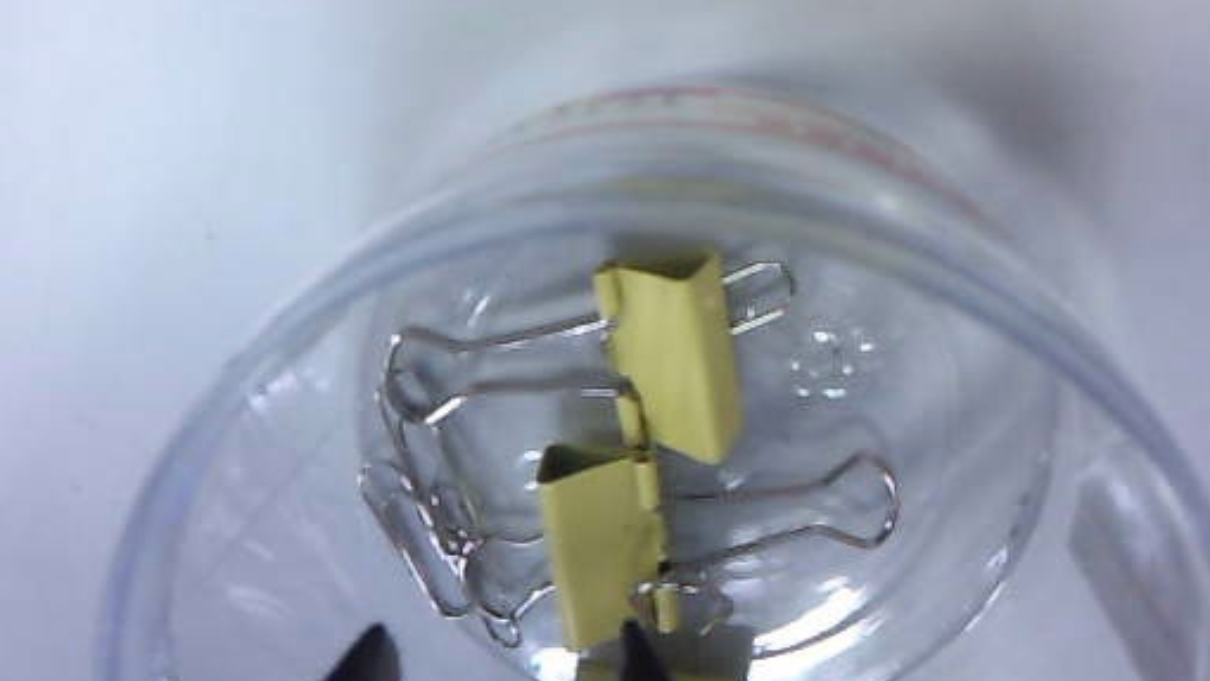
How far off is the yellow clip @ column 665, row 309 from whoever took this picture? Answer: 140 millimeters
